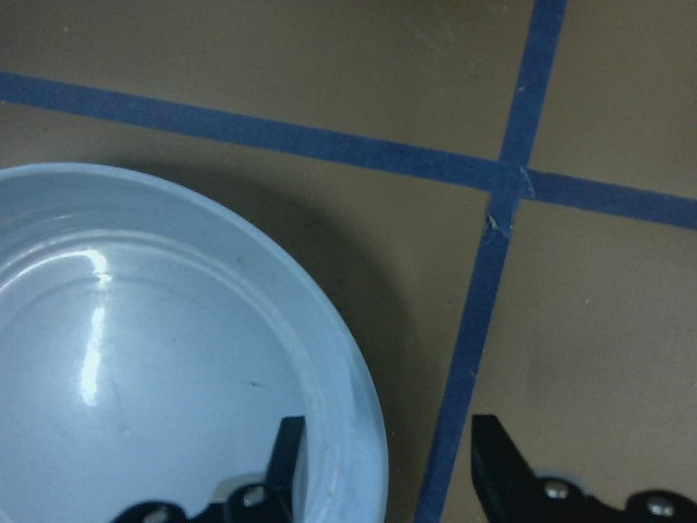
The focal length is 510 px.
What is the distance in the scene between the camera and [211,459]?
19.4 cm

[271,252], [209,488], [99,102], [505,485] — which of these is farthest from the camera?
[209,488]

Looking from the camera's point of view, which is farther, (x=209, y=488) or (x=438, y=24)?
(x=209, y=488)

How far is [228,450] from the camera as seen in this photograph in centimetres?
19.3

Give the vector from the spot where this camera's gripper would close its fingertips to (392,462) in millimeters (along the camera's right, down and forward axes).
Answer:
(4, 18, 31)

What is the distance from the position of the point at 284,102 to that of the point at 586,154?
101mm

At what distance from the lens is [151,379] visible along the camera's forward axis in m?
0.190

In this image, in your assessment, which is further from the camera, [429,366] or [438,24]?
[429,366]

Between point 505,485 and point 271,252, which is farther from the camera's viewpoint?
point 271,252

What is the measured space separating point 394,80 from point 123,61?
0.303 feet

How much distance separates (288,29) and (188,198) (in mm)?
64

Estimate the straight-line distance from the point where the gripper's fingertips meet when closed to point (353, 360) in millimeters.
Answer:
28

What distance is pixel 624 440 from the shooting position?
0.600 feet

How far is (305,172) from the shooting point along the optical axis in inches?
6.86

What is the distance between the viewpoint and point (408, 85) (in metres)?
0.167

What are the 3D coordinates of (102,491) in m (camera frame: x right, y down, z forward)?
(-0.098, 0.091, 0.199)

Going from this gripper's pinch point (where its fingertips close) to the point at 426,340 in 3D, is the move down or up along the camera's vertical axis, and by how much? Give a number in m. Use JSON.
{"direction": "up", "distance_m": 0.029}

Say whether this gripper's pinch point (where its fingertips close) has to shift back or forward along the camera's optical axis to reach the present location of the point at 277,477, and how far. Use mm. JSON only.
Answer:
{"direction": "back", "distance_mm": 41}

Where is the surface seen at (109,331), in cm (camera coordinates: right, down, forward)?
(-8.9, 2.6, 18.7)

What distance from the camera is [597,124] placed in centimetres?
16.4

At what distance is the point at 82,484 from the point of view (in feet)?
0.654

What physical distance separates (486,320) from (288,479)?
0.092m

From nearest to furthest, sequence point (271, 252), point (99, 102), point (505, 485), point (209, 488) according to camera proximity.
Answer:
point (505, 485) → point (271, 252) → point (99, 102) → point (209, 488)

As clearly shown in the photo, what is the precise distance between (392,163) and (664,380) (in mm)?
122

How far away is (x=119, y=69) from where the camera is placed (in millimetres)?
173

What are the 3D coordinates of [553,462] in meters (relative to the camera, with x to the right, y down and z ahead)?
(0.075, 0.074, 0.186)

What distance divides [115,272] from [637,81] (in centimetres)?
18.8
